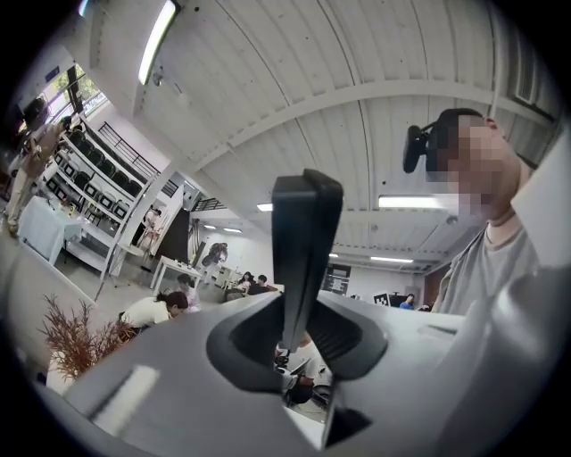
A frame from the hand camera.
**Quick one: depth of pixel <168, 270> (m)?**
~2.16 m.

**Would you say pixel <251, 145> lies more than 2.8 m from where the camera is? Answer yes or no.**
No.

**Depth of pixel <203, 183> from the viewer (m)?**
~2.96 m.

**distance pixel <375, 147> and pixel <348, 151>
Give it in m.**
~0.34 m.

